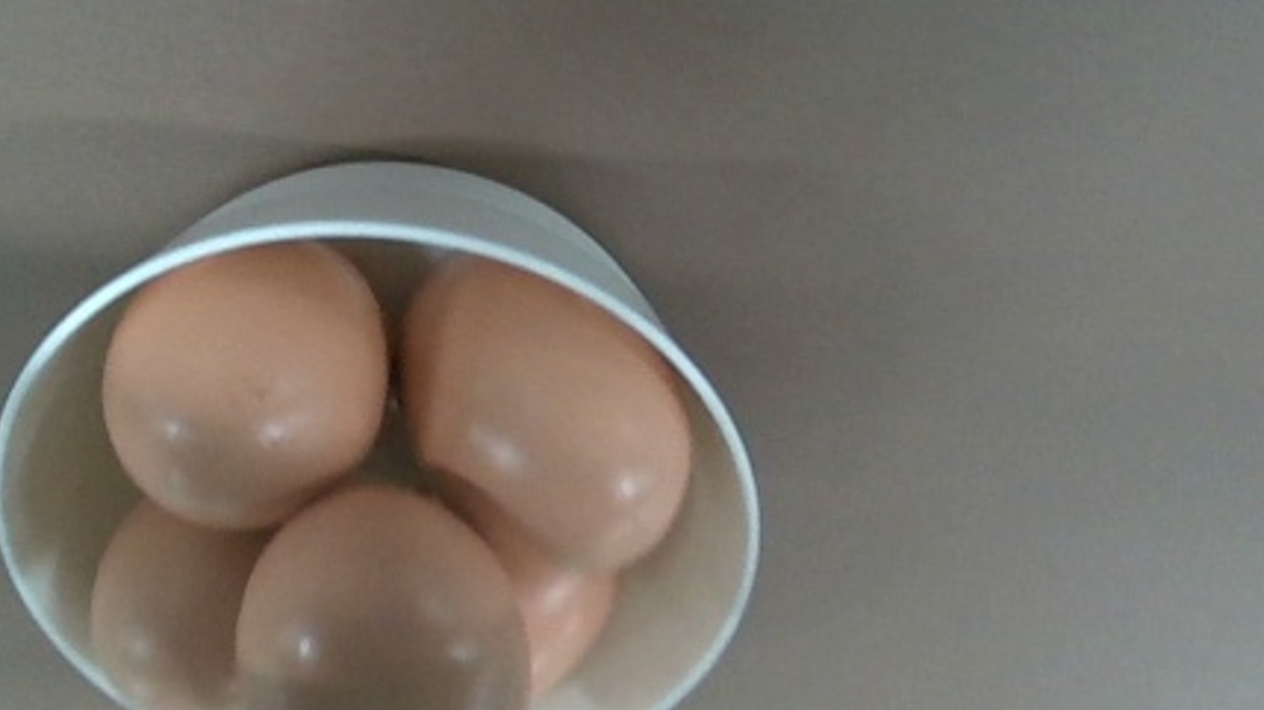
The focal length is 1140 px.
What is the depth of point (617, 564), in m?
0.174
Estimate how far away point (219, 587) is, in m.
0.181
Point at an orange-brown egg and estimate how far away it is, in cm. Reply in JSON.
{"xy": [543, 408], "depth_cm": 16.3}
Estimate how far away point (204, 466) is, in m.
0.160
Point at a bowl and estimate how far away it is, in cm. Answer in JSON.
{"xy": [399, 216], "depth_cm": 15.4}
